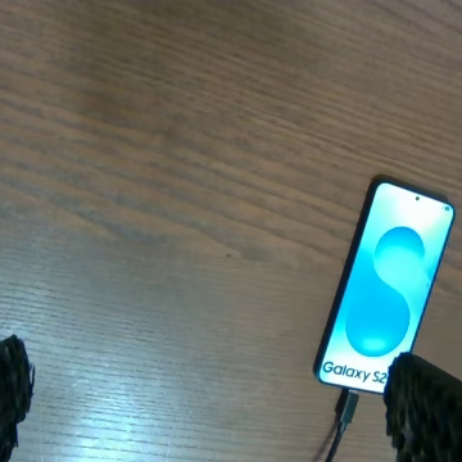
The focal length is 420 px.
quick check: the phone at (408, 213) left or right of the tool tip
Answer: right
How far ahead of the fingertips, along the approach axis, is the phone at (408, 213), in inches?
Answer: roughly 8.4 inches
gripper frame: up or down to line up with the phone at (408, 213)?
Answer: down
